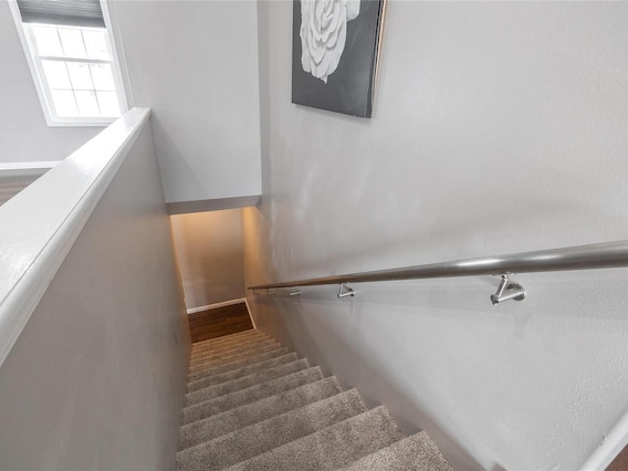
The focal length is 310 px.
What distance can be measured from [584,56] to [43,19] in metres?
5.32

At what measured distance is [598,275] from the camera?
60cm

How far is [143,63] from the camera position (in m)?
2.55

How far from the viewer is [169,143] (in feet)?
9.55

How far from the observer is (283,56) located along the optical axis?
2.19 meters

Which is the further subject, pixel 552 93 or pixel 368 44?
pixel 368 44

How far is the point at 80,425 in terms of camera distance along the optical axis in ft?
1.99

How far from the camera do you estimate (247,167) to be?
11.1 feet

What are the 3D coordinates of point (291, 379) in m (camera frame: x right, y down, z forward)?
(-0.16, 0.96, 2.10)

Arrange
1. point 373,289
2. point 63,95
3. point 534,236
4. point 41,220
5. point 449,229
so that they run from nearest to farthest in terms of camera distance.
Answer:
point 41,220
point 534,236
point 449,229
point 373,289
point 63,95

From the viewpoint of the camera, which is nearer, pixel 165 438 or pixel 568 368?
pixel 568 368

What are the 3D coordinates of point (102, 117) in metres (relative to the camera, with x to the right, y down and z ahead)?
(-2.97, -1.65, 4.26)

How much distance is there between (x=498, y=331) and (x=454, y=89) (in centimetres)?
66

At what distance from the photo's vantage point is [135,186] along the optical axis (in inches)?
62.7

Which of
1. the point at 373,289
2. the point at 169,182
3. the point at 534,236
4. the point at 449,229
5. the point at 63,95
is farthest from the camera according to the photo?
the point at 63,95

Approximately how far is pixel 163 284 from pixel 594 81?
2277 millimetres

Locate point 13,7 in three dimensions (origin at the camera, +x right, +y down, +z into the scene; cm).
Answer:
(-345, -262, 345)

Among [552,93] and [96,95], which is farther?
[96,95]

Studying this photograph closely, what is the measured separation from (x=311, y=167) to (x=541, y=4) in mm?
1405

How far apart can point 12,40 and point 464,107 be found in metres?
5.23

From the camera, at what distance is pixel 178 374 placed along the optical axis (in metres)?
2.13

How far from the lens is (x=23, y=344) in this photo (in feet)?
1.47

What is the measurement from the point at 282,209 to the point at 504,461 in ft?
7.52
